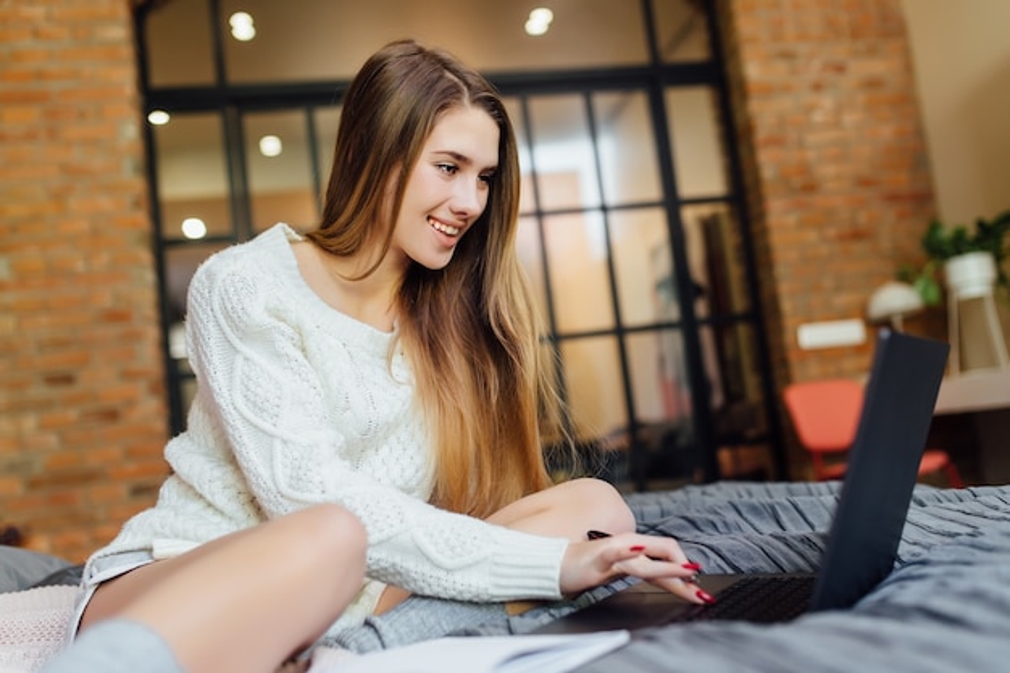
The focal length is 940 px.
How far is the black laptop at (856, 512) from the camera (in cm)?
87.1
